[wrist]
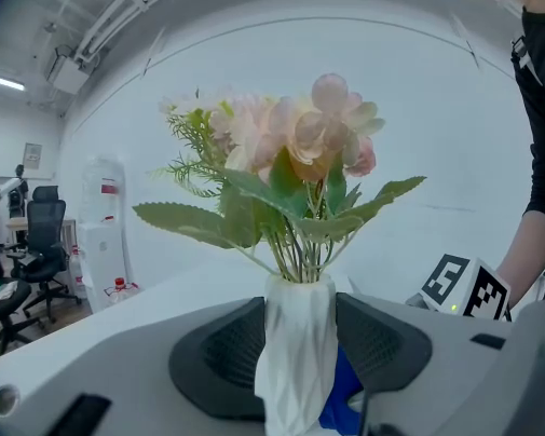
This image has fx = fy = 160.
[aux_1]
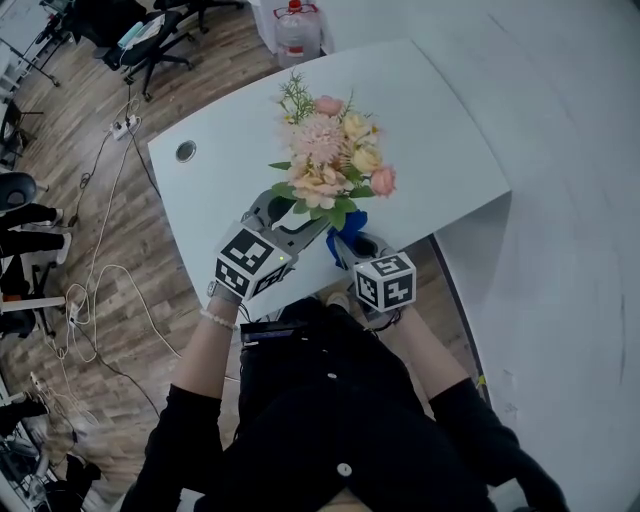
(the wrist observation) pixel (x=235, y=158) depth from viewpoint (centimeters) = 7.1
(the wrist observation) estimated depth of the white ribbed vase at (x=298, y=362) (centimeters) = 8.4
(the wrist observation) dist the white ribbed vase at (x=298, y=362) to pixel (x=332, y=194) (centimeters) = 10.7
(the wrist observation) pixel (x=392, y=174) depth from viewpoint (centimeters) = 52.7
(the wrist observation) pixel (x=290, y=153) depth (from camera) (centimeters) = 6.8
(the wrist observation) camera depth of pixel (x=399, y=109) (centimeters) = 49.9
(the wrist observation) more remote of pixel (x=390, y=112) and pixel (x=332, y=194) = pixel (x=390, y=112)
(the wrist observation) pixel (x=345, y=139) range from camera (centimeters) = 6.7
